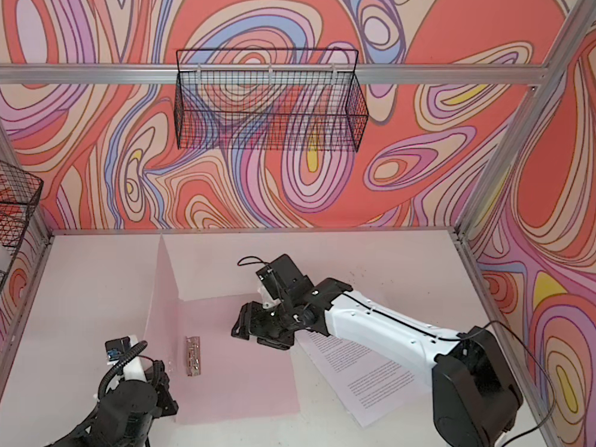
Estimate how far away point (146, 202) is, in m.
1.206
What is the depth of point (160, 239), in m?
0.881
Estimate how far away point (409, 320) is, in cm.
57.1
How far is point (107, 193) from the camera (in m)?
1.181
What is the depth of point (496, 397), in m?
0.517
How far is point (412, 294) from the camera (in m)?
1.099
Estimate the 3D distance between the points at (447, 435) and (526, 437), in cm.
8.9
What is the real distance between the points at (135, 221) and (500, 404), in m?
0.990
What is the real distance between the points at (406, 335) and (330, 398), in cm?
41.0
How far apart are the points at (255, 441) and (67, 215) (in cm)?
80.3
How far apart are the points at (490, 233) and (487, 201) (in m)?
0.087
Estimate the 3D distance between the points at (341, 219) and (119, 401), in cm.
89.1
